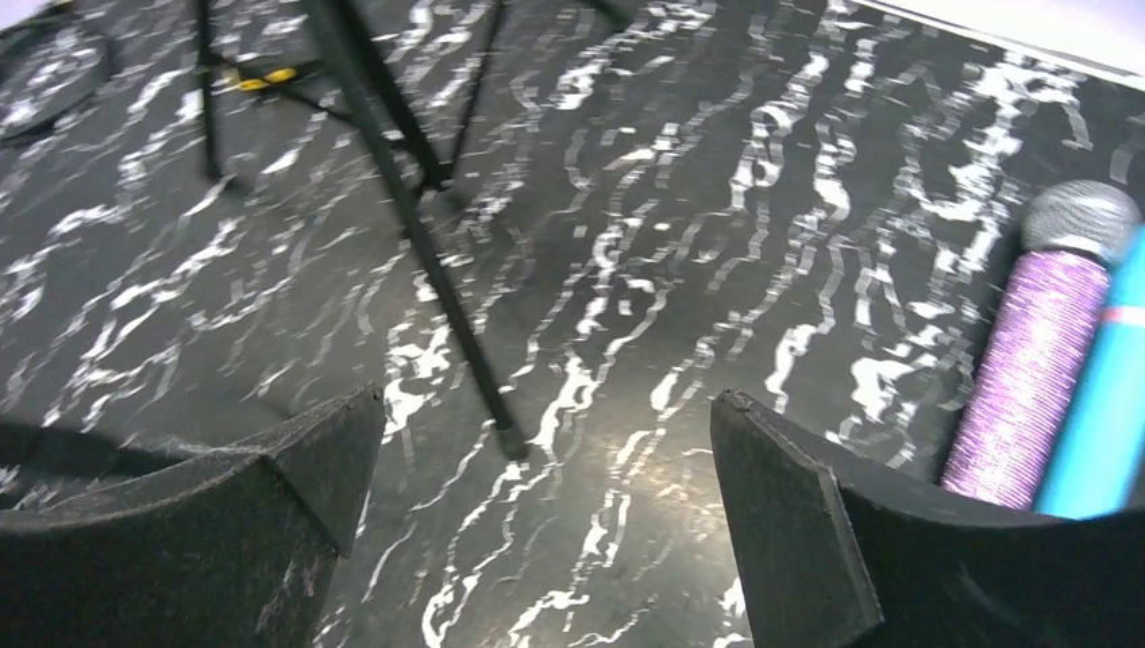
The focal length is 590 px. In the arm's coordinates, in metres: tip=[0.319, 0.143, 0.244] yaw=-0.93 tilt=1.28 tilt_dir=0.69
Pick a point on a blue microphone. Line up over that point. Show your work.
Blue microphone: pixel (1101, 419)
Where the gripper would land: (611, 504)
Error right in the picture ≈ 0.267 m
Error up in the picture ≈ 0.033 m
Picture right, in the arm's axes = (cos(yaw), sin(yaw)) = (cos(-0.93), sin(-0.93)) = (0.598, -0.802)
Picture up, in the arm's axes = (-sin(yaw), cos(yaw)) = (0.802, 0.598)
Move = error right · picture right + error up · picture up = 0.267 · (0.598, -0.802) + 0.033 · (0.802, 0.598) = (0.186, -0.194) m
Goal = tip + move = (0.319, 0.143) + (0.186, -0.194) = (0.505, -0.051) m
Distance to move = √(0.186² + (-0.194)²) = 0.269 m
Lined up to begin with (within 0.02 m)? 0.269 ≥ 0.02, so no
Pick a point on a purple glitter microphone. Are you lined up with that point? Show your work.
Purple glitter microphone: pixel (1033, 365)
Where the gripper would land: (611, 504)
Error right in the picture ≈ 0.238 m
Error up in the picture ≈ 0.063 m
Picture right, in the arm's axes = (cos(yaw), sin(yaw)) = (cos(-0.93), sin(-0.93)) = (0.598, -0.802)
Picture up, in the arm's axes = (-sin(yaw), cos(yaw)) = (0.802, 0.598)
Move = error right · picture right + error up · picture up = 0.238 · (0.598, -0.802) + 0.063 · (0.802, 0.598) = (0.193, -0.153) m
Goal = tip + move = (0.319, 0.143) + (0.193, -0.153) = (0.512, -0.010) m
Distance to move = √(0.193² + (-0.153)²) = 0.246 m
Lined up (within 0.02 m)? 0.246 ≥ 0.02, so no
